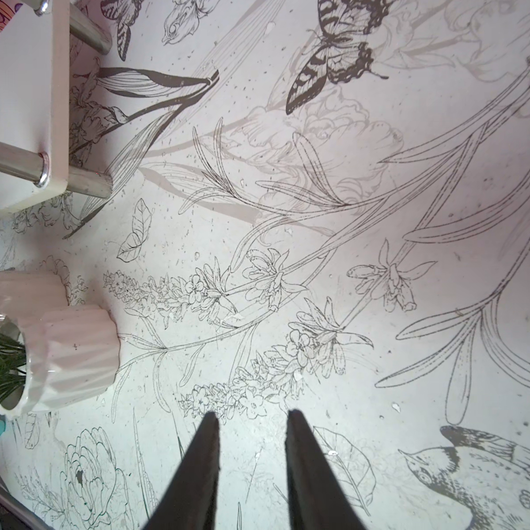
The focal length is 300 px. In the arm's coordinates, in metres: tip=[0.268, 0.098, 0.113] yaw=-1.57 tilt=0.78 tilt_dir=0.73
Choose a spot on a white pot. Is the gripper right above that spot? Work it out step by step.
White pot: pixel (71, 339)
Where the gripper would land: (346, 363)
Gap right in the image ≈ -0.234 m
Gap up in the image ≈ -0.003 m
Image right, in the arm's axes = (cos(yaw), sin(yaw)) = (cos(-1.57), sin(-1.57)) = (0.001, -1.000)
Image up, in the arm's axes = (-sin(yaw), cos(yaw)) = (1.000, 0.001)
Move = gap right × image right + gap up × image up = -0.234 × (0.001, -1.000) + (-0.003) × (1.000, 0.001) = (-0.003, 0.234) m
Target = tip + move = (0.268, 0.098) + (-0.003, 0.234) = (0.265, 0.332) m
Length of the move = √((-0.003)² + 0.234²) = 0.234 m
Lined up (within 0.02 m)? 0.234 ≥ 0.02, so no
